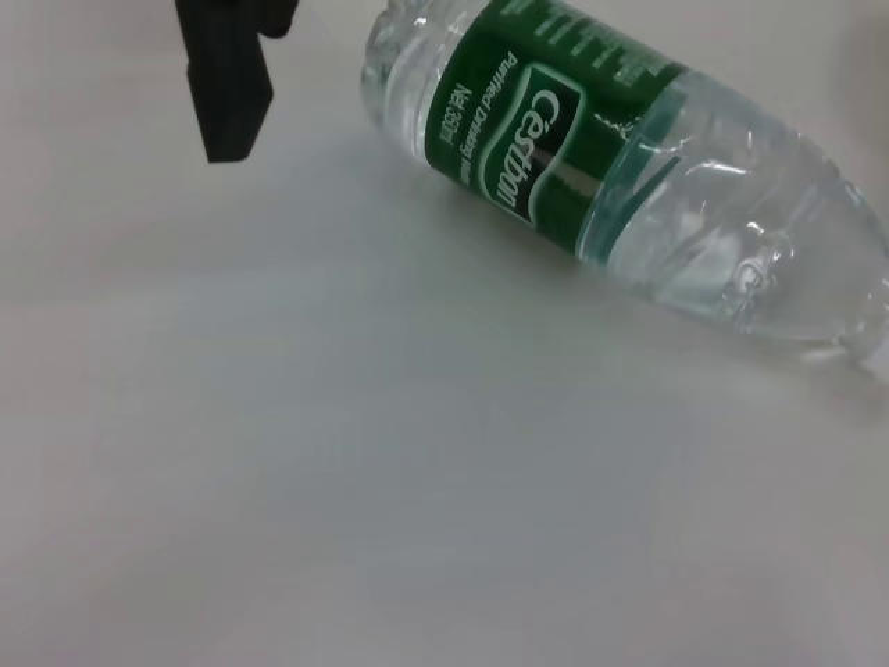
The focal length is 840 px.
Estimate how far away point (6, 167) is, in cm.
27.7
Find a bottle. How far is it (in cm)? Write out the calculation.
Location: (646, 167)
Edge pixels: (585, 260), (691, 71)
Size in pixels = sqrt((691 - 585)^2 + (260 - 71)^2) = 217 px
Actual size ≈ 5.6 cm
Depth = focal length * actual size / size in pixels = 840 * 5.6 / 217 = 21.7 cm
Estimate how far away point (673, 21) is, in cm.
31.7
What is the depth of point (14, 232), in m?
0.265
